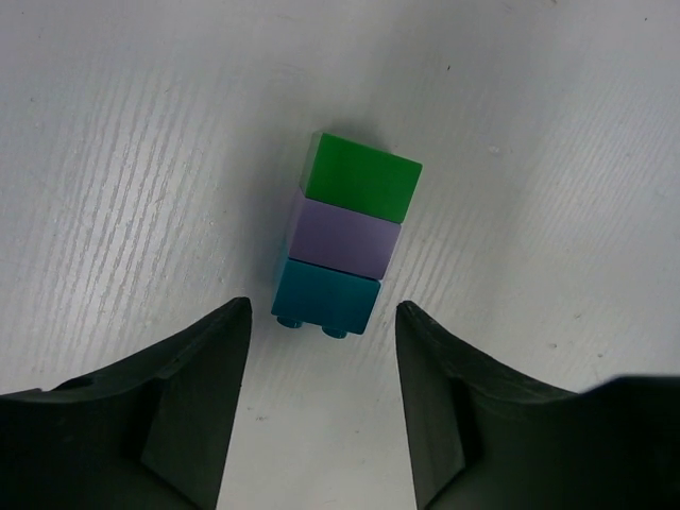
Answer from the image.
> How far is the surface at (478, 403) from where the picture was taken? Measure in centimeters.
Around 6.2 cm.
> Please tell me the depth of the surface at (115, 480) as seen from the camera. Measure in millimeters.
It's 65 mm away.
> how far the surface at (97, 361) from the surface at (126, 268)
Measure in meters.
Just about 0.041 m.
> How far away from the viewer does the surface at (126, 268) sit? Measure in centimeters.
Close to 14.9 cm.
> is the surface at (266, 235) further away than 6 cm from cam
Yep.
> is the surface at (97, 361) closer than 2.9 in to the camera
Nope.
